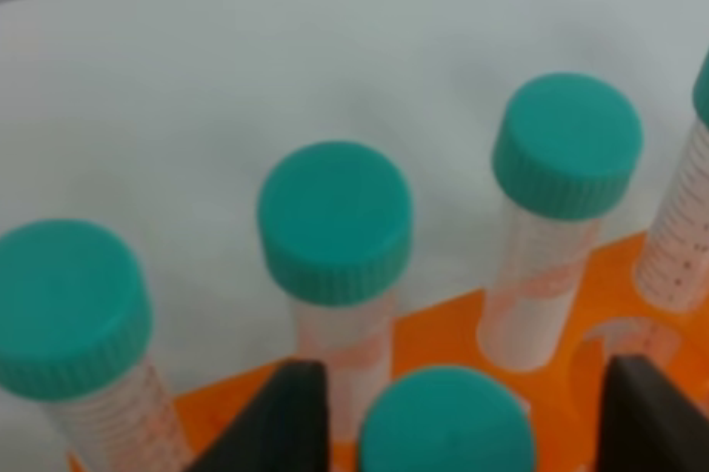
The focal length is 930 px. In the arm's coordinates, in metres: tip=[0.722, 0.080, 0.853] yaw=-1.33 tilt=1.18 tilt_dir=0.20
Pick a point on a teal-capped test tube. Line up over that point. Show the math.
Teal-capped test tube: pixel (446, 454)
Where the gripper would land: (466, 426)
Offset right in the picture ≈ -0.005 m
Offset up in the picture ≈ -0.014 m
Picture right, in the arm's axes = (cos(yaw), sin(yaw)) = (cos(-1.33), sin(-1.33)) = (0.238, -0.971)
Picture up, in the arm's axes = (-sin(yaw), cos(yaw)) = (0.971, 0.238)
Move = offset right * picture right + offset up * picture up = -0.005 * (0.238, -0.971) + (-0.014) * (0.971, 0.238) = (-0.015, 0.002) m
Target = tip + move = (0.722, 0.080) + (-0.015, 0.002) = (0.707, 0.082) m
Length of the move = sqrt((-0.015)^2 + 0.002^2) = 0.015 m
Already lined up (within 0.02 m)? 0.015 < 0.02, so yes
